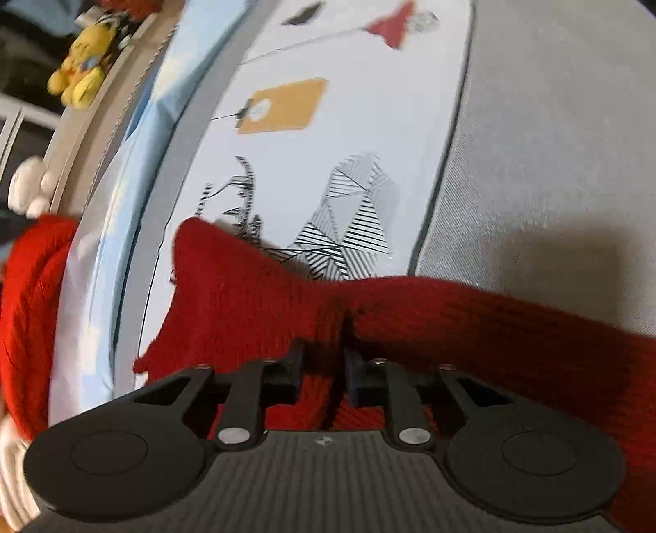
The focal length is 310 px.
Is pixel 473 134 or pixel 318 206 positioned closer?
pixel 473 134

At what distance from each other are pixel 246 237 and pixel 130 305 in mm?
281

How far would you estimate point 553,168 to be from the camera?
125mm

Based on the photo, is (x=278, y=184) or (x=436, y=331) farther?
(x=278, y=184)

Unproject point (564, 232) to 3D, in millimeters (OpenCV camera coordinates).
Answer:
(120, -21, 119)

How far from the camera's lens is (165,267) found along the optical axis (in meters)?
0.335

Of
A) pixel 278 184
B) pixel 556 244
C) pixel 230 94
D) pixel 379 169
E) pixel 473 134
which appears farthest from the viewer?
pixel 230 94

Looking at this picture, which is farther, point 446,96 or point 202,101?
point 202,101

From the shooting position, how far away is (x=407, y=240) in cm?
17.0

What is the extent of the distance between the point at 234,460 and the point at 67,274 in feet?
2.125

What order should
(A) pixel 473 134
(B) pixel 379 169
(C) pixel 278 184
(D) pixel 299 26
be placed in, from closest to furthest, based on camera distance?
(A) pixel 473 134
(B) pixel 379 169
(C) pixel 278 184
(D) pixel 299 26

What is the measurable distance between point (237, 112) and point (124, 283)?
0.323 m

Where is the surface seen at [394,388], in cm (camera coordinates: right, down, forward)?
(1.9, 3.2, 8.0)

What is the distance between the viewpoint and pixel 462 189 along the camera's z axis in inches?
6.11

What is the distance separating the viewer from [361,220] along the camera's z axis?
0.191 meters

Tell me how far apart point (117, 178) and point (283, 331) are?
565 millimetres

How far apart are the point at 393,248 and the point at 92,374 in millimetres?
615

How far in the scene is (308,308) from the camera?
0.503ft

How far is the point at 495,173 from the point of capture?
0.475 feet

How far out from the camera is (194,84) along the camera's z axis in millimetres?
407

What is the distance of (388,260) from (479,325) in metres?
0.073

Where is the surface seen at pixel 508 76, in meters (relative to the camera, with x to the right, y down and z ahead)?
(0.119, -0.129, 0.143)

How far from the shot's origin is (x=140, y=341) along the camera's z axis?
1.168ft
